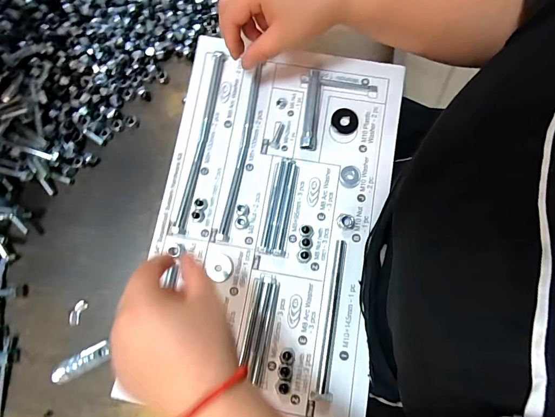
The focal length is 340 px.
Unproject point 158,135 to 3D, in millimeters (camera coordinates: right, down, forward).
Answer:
(-139, -86, 401)

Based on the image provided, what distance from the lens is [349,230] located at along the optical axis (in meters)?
0.361

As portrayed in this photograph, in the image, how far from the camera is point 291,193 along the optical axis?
374 millimetres

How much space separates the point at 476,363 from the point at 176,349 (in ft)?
0.527

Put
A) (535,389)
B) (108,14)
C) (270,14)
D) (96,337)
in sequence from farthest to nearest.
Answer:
(108,14) > (96,337) > (270,14) > (535,389)

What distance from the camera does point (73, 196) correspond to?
38.7 cm

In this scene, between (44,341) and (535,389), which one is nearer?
(535,389)

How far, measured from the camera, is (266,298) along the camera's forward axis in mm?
349

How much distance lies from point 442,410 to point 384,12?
32.0cm

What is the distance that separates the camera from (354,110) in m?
0.387

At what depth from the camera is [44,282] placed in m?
0.365

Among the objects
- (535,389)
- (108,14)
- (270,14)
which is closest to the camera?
(535,389)

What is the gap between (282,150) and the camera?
1.255 ft

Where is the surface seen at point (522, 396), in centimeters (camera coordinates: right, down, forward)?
(9.8, 7.5, 13.8)

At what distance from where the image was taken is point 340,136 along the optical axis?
383 mm

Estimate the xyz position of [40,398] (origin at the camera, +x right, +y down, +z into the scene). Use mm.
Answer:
(-235, 188, 339)

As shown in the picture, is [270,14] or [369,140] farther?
[369,140]

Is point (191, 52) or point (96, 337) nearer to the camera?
point (96, 337)

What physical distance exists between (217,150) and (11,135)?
8.46 inches

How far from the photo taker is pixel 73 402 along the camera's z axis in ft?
1.106

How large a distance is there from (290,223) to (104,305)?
0.212 m

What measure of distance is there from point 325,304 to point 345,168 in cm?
14.6

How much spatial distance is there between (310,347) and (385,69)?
313 mm
